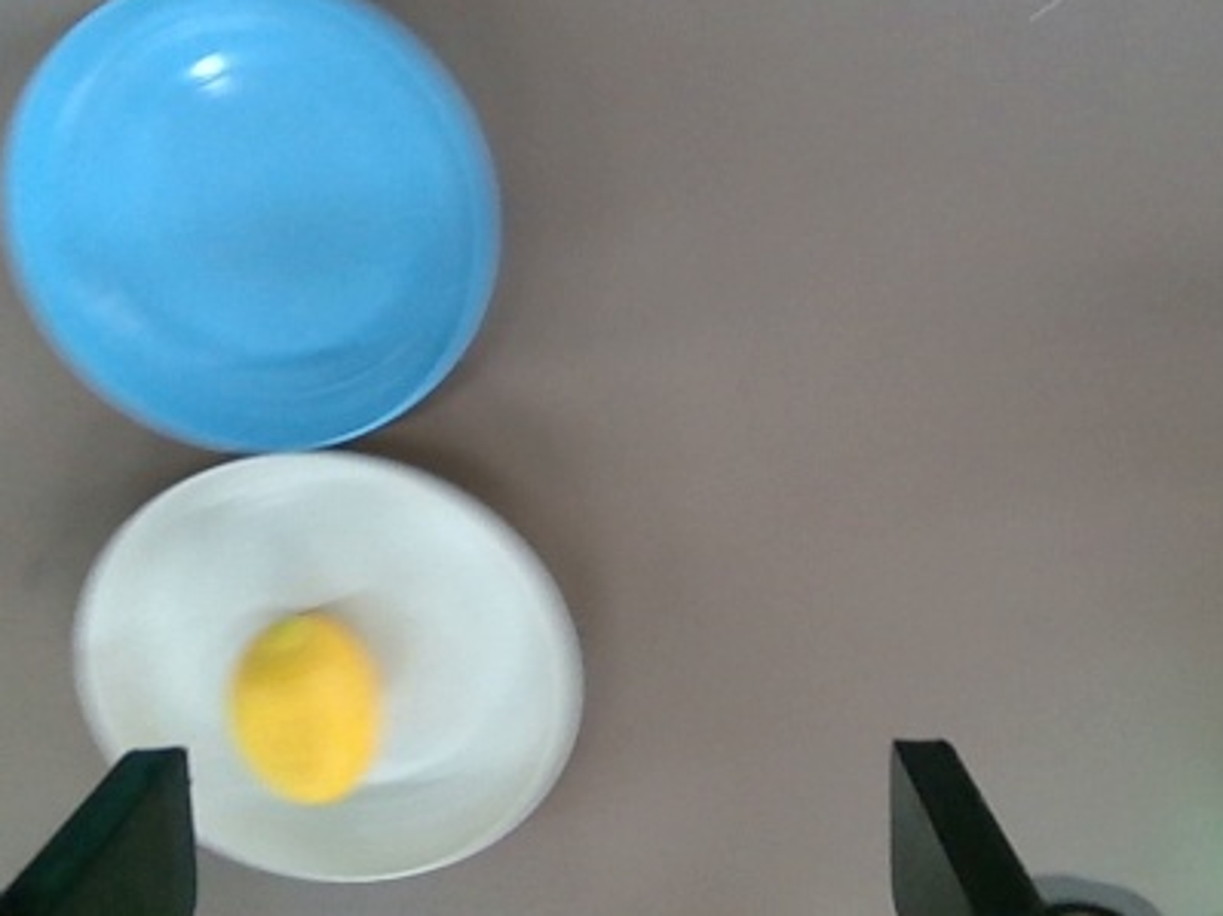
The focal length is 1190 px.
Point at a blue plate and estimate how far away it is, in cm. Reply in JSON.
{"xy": [249, 185], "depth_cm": 48.6}
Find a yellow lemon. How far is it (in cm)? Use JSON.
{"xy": [301, 684], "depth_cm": 50.6}
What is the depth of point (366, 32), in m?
0.453
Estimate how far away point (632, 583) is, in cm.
54.5
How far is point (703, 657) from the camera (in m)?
0.556
